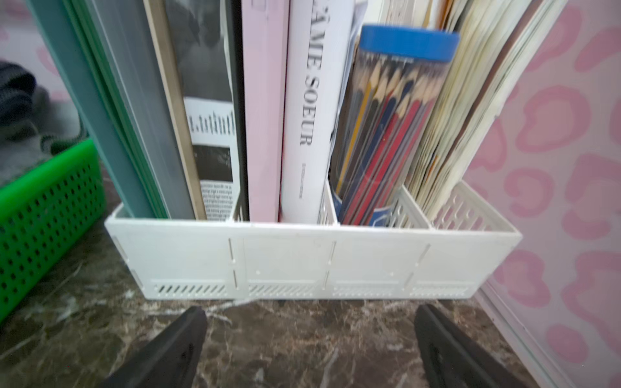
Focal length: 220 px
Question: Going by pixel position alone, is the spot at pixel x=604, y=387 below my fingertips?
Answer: Yes.

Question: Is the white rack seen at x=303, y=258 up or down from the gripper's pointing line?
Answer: It's down in the gripper's frame.

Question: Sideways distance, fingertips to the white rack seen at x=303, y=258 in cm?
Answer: Looks like 0.5 centimetres to the left.

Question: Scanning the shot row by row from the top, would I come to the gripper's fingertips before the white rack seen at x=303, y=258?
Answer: No.

